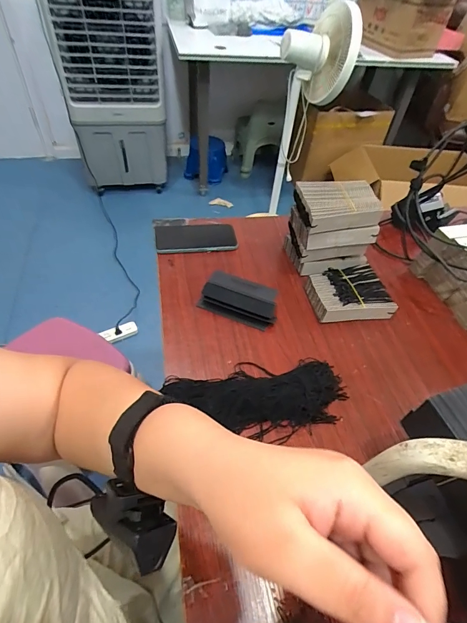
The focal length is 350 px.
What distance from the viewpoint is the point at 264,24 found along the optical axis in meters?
1.905

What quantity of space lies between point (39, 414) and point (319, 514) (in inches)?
9.45

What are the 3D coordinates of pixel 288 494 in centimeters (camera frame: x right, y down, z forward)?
(2.4, 8.2, 15.6)

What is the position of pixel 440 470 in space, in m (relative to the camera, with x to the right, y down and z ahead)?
(0.122, 0.094, 0.207)

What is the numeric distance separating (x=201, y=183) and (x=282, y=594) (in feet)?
7.413

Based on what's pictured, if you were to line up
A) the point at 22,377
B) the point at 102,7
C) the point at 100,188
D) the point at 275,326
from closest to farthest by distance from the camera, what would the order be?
the point at 22,377, the point at 275,326, the point at 102,7, the point at 100,188

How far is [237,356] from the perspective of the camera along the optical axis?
544mm

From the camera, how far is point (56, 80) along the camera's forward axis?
6.573 feet

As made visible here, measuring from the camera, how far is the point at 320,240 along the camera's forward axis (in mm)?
606

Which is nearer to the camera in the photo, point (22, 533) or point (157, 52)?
point (22, 533)

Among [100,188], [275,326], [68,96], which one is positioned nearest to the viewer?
[275,326]

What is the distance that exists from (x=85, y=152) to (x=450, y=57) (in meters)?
1.959

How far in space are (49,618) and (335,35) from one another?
1654 mm

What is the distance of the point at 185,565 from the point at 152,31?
80.82 inches

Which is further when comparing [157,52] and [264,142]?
[264,142]

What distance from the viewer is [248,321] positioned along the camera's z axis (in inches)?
23.10

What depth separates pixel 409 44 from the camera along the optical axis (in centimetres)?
168.5

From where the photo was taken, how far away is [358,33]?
1.208 m

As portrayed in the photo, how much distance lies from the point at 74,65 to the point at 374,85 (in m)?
1.658

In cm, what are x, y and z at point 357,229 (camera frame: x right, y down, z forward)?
(21.3, -14.1, 60.2)

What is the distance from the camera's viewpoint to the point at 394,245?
2.570 ft

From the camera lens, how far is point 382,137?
199.0cm

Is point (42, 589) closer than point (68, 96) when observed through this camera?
Yes
